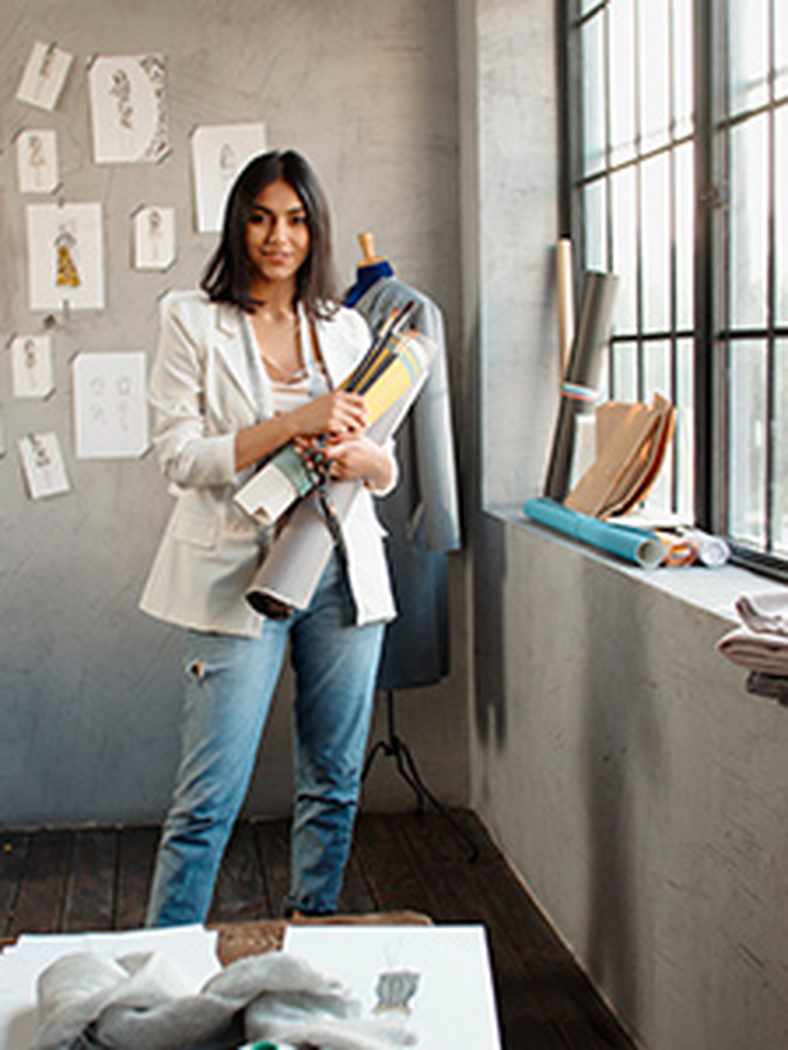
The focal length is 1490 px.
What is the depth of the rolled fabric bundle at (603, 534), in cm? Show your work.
Edge pixels: (523, 511), (666, 555)
Actual span: about 29.7 cm
Span in the image = sqrt((666 - 523)^2 + (555 - 511)^2) = 150 px
Depth = focal length * actual span / span in the image = 1490 * 29.7 / 150 = 295.0 cm
